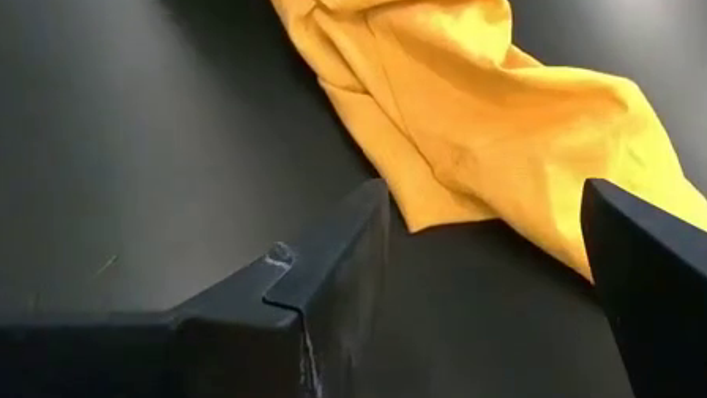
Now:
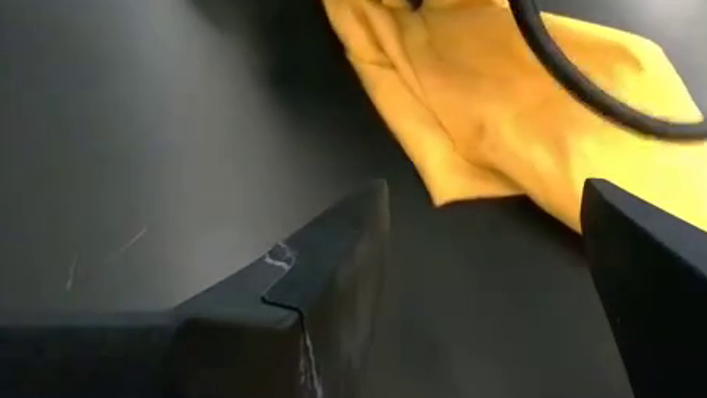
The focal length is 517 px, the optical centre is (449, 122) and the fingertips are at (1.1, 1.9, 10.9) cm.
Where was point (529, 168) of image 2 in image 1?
[506, 193]
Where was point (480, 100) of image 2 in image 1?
[457, 124]
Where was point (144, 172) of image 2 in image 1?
[115, 195]
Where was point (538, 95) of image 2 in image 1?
[516, 121]
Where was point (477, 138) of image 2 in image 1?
[454, 163]
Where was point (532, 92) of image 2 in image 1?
[510, 118]
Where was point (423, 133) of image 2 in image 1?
[399, 158]
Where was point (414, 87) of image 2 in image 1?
[388, 111]
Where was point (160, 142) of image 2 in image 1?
[131, 165]
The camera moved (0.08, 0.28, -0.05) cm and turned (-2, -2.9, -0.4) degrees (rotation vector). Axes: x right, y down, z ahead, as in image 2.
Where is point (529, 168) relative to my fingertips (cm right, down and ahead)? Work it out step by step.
Same point in image 1: (506, 193)
Lens distortion: small
With the camera's turn undone = (506, 193) rotated by (2, 2.9, 0.4) degrees = (532, 176)
Shift in y = 176 - 168 = 8 px, too small to triangulate
Depth by eye ≈ 25.5 cm
Right of the camera = (x - centre x) · depth / focal length = (529 - 449) · 25.5 / 517 = 3.9 cm
Down from the camera = (y - centre y) · depth / focal length = (168 - 122) · 25.5 / 517 = 2.3 cm
Offset = (right, down, depth) - fingertips = (3.9, 2.3, 25.5) - (1.1, 1.9, 10.9) = (2.8, 0.4, 14.6) cm
Would closing now pinch that exact spot? no
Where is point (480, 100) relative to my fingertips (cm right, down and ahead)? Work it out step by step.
Same point in image 1: (457, 124)
Lens distortion: small
With the camera's turn undone = (457, 124) rotated by (2, 2.9, 0.4) degrees = (483, 106)
Shift in y = 106 - 100 = 6 px, too small to triangulate
Depth by eye ≈ 26.5 cm
Right of the camera = (x - centre x) · depth / focal length = (480 - 449) · 26.5 / 517 = 1.6 cm
Down from the camera = (y - centre y) · depth / focal length = (100 - 122) · 26.5 / 517 = -1.1 cm
Offset = (right, down, depth) - fingertips = (1.6, -1.1, 26.5) - (1.1, 1.9, 10.9) = (0.5, -3.0, 15.6) cm
Would closing now pinch that exact spot? no
